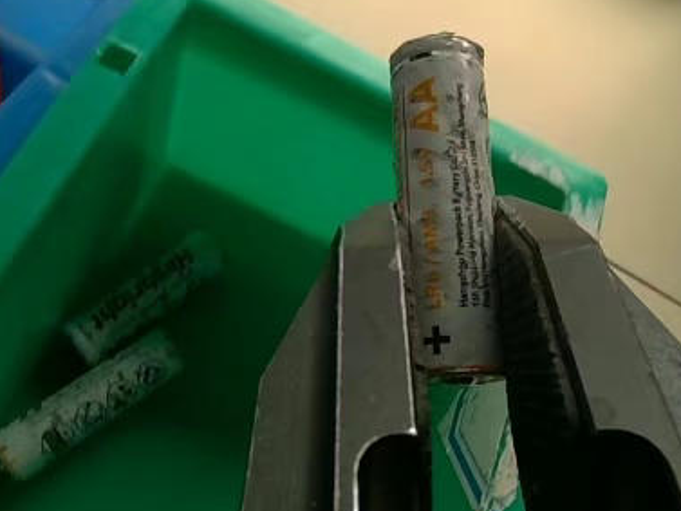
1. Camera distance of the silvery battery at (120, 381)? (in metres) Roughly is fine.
0.18 metres
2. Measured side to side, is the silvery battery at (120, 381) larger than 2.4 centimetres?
no
